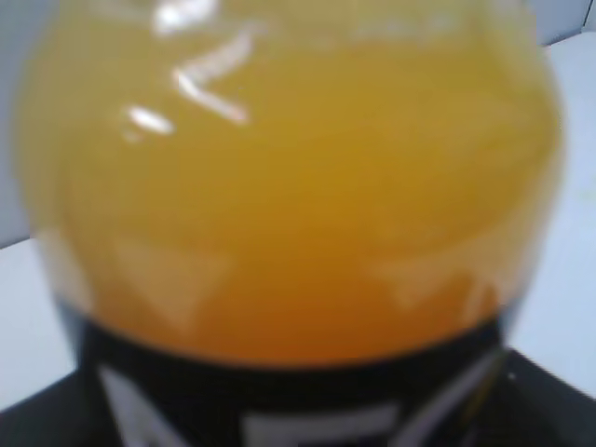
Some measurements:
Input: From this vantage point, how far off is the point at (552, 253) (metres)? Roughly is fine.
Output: 0.23 metres.
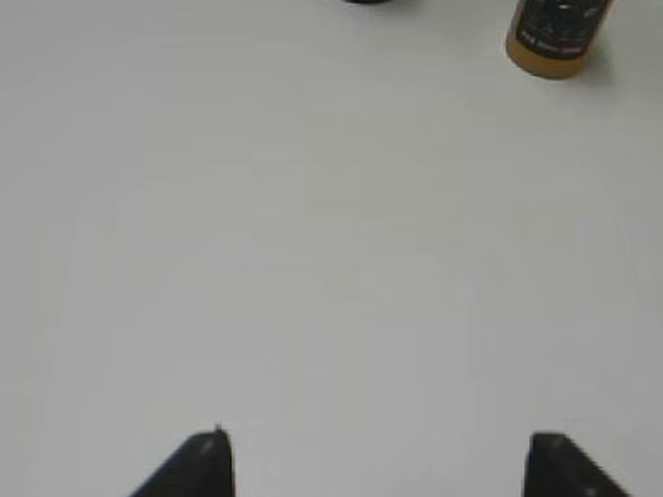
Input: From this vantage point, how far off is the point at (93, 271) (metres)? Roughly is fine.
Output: 0.41 metres.
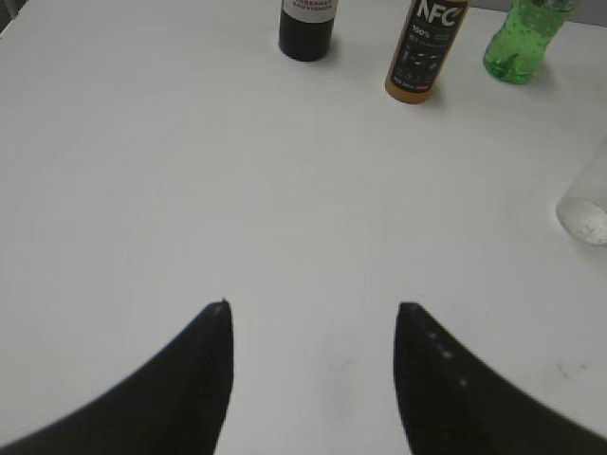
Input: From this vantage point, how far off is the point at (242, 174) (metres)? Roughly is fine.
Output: 0.43 metres.
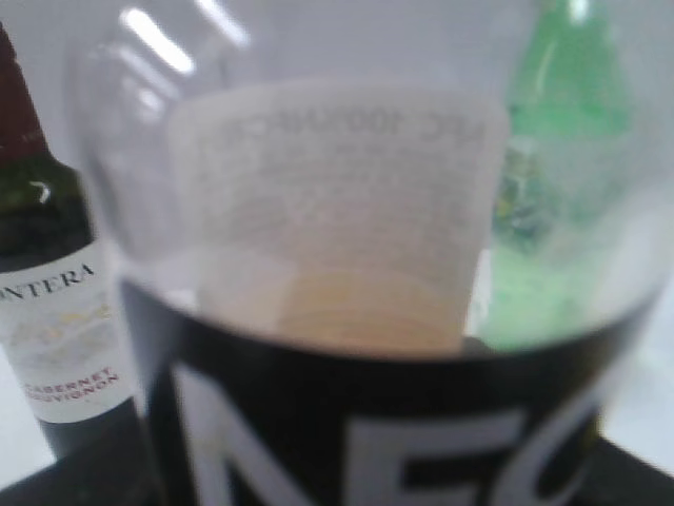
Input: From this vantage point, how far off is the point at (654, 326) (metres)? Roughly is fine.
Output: 0.37 metres.
